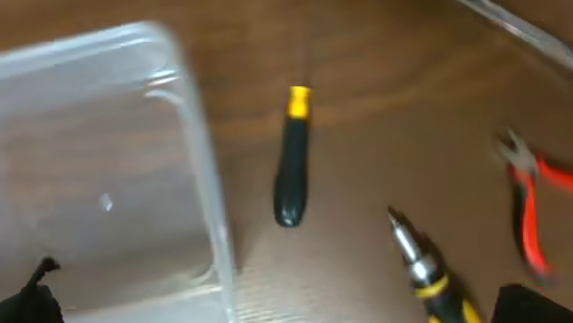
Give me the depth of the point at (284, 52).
Roughly 330 mm
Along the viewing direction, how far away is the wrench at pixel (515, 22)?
Roughly 322 mm
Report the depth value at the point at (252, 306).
Roughly 336 mm
